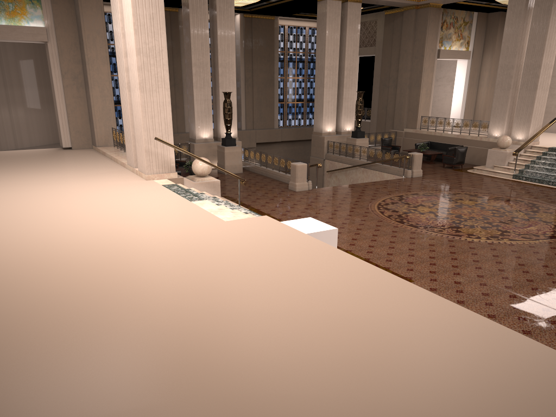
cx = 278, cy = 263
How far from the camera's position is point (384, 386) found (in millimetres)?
3562

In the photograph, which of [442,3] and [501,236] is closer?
[501,236]

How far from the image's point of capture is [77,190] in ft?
32.5

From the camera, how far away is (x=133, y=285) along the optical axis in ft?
17.4

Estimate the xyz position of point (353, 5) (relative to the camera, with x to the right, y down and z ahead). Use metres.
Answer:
(3.07, -10.52, 19.53)

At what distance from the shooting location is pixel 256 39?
81.4 ft

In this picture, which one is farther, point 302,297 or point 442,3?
point 442,3

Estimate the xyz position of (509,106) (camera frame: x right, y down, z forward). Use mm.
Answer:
(8781, -5963, 18139)

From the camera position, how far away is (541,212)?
40.7 feet

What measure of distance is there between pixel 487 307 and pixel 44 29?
48.2 ft

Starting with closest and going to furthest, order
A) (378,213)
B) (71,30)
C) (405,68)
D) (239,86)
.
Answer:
(378,213)
(71,30)
(405,68)
(239,86)

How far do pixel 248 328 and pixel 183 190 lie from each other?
6.25 m

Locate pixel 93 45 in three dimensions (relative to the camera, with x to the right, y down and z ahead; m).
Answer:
(-5.65, -6.68, 14.65)

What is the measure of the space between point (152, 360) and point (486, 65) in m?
25.5

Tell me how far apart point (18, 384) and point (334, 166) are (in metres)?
18.0

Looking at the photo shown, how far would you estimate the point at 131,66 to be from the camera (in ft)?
34.3

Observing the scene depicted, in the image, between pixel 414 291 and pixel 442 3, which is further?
pixel 442 3

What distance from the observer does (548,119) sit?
22.5 m

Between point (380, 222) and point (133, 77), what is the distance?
6465 mm

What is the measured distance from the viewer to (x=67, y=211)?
832 cm

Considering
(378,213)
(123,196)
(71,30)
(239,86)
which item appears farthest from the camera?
(239,86)

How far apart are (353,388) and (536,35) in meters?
18.1

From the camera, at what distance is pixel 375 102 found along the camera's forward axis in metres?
24.5
